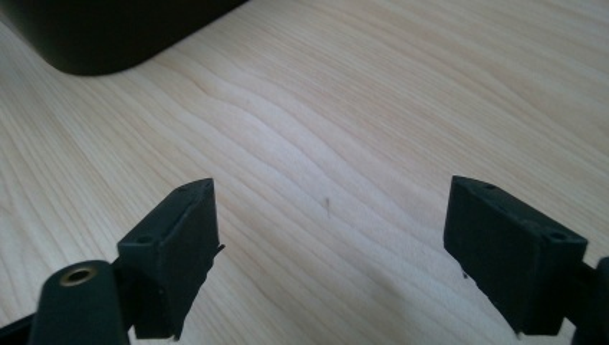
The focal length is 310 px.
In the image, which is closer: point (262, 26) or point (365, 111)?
point (365, 111)

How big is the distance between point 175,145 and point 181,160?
0.010 m

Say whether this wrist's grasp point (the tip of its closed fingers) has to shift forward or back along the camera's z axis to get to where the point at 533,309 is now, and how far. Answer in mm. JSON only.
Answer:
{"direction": "back", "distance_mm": 47}

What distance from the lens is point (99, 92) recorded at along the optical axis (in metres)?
0.181

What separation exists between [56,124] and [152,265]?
6.18 inches

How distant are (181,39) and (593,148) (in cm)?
24.7

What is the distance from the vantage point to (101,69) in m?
0.185

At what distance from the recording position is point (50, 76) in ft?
0.617

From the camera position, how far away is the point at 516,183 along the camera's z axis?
0.150 meters

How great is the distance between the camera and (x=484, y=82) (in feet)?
0.612

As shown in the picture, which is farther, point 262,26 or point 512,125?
point 262,26

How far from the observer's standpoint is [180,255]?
0.069 m

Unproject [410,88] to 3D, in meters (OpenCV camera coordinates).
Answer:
(0.063, -0.049, 0.184)

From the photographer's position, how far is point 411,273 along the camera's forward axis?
0.128m

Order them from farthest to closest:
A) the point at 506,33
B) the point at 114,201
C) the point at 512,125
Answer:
the point at 506,33 → the point at 512,125 → the point at 114,201

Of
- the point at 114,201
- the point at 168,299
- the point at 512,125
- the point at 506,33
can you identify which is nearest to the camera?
the point at 168,299

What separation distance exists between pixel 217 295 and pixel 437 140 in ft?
0.426

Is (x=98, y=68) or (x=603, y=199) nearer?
(x=603, y=199)

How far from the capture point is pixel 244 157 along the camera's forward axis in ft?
0.518

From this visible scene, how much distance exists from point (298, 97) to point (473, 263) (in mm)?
128

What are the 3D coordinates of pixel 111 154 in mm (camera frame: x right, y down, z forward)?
(-98, -9, 159)

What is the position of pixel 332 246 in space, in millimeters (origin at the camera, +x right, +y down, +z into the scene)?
(12, 32, 134)

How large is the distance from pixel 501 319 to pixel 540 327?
0.209 ft

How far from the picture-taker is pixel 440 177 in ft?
0.499

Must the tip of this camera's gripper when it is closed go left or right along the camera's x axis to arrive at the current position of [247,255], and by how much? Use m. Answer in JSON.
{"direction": "left", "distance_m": 0.033}

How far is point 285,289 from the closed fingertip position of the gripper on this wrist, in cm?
4.6

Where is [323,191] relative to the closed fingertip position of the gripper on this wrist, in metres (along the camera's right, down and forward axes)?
(0.001, 0.003, 0.036)
